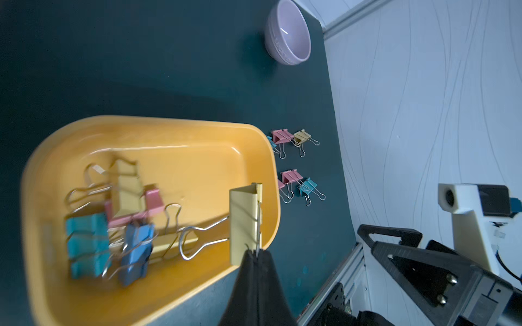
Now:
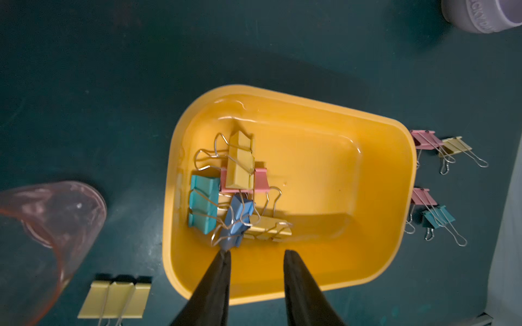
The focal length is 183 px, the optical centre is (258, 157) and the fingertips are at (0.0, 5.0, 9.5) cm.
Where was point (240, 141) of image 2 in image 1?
[121, 169]
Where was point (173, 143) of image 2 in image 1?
[23, 193]
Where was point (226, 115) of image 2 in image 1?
[100, 148]
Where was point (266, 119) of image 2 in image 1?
[147, 144]
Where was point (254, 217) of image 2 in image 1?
[157, 238]
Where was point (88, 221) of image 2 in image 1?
out of view
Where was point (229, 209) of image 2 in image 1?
[124, 239]
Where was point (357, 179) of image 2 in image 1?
[243, 176]
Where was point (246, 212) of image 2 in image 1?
[146, 236]
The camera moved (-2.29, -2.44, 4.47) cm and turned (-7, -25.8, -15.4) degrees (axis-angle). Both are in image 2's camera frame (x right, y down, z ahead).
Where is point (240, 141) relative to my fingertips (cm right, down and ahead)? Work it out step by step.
In image 1: (121, 169)
Lens distortion: small
Corrected for the turn = (121, 169) rotated by (7, 25.8, 15.4) degrees = (225, 126)
Shift in x = 225 − 240 = -15 px
Pixels from centre = 225 − 258 = -33 px
Depth = (focal length × move right − pixels from centre × move ahead) ÷ shift = (183 × (-2.29) − (-33) × 4.47) ÷ (-15) = (-419.07 − (-147.51)) ÷ (-15) = -271.56 ÷ (-15) = 18.1 cm
Right of the camera = (x − centre x) × depth ÷ focal length = (240 − 258) × 18.1 ÷ 183 = -1.8 cm
Down from the camera = (y − centre y) × depth ÷ focal length = (141 − 157) × 18.1 ÷ 183 = -1.6 cm
From the fingertips = (right, down, depth) − fingertips = (-1.8, -1.6, 18.1) − (0.0, 5.0, 9.5) = (-1.8, -6.6, 8.6) cm
Between the fingers? no
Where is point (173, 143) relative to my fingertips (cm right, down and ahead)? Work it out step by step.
In image 1: (23, 193)
Lens distortion: small, but non-square pixels can throw off triangulation
Estimated depth ≈ 12.4 cm
Right of the camera = (x − centre x) × depth ÷ focal length = (173 − 258) × 12.4 ÷ 183 = -5.8 cm
Down from the camera = (y − centre y) × depth ÷ focal length = (143 − 157) × 12.4 ÷ 183 = -0.9 cm
From the fingertips = (right, down, depth) − fingertips = (-5.8, -0.9, 12.4) − (0.0, 5.0, 9.5) = (-5.8, -5.9, 2.9) cm
Between the fingers? no
